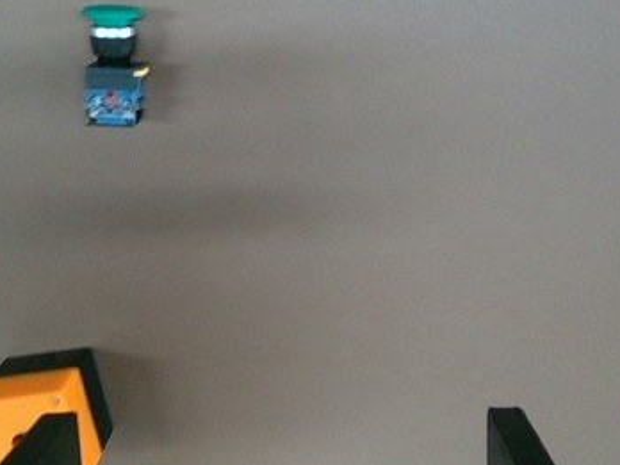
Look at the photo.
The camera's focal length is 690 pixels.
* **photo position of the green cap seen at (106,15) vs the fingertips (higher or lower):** Higher
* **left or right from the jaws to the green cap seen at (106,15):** Left
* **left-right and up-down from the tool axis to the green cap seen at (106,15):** 13.0cm left, 12.6cm up
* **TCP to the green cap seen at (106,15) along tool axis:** 29.3cm
